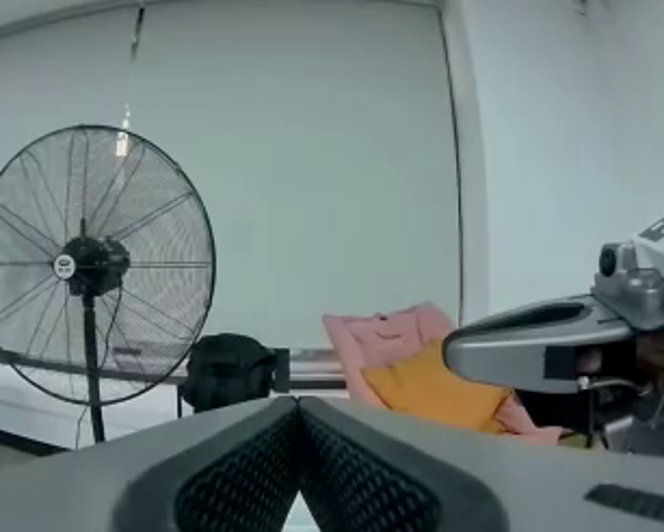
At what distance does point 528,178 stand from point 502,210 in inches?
9.36

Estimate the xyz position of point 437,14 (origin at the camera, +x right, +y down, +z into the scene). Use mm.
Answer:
(658, -1456, 1569)

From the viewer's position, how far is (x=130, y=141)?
0.74 meters

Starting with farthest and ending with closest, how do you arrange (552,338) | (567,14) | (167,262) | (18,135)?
1. (567,14)
2. (18,135)
3. (167,262)
4. (552,338)

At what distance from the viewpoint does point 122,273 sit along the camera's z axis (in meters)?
0.82

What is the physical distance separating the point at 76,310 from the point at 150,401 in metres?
0.77

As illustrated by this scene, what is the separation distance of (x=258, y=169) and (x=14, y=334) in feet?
3.91

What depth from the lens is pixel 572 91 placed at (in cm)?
149.4

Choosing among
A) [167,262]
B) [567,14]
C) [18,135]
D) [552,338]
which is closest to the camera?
[552,338]

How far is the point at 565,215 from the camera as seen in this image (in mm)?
1495

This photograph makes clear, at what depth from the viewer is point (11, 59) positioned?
125.0 cm

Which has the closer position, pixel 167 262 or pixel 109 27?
pixel 167 262

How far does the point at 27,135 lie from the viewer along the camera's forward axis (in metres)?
1.31

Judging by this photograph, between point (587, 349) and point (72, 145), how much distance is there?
3.510 ft

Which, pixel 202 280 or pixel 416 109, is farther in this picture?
pixel 416 109

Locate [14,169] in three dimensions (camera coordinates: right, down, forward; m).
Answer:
(-0.874, -0.252, 0.635)

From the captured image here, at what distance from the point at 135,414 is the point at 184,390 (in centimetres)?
29.5

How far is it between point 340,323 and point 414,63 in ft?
4.64

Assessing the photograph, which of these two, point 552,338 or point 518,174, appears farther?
point 518,174

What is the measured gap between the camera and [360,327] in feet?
4.04

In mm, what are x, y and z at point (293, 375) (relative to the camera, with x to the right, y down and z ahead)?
(-196, 572, 1659)

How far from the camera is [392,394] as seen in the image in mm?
962

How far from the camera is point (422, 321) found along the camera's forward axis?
1.42m
